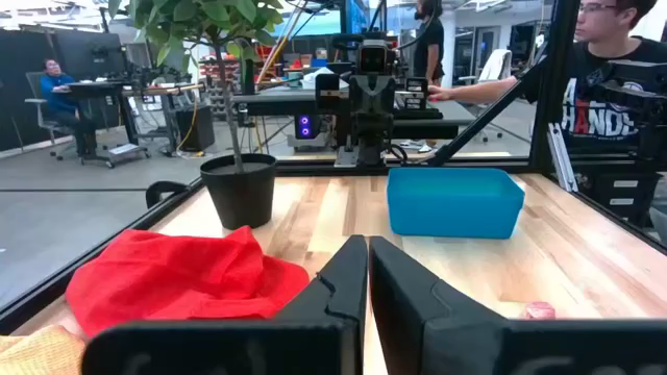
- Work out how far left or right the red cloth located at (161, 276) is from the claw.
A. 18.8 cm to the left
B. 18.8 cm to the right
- A
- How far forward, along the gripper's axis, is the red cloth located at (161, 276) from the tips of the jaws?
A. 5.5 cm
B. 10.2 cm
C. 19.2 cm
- C
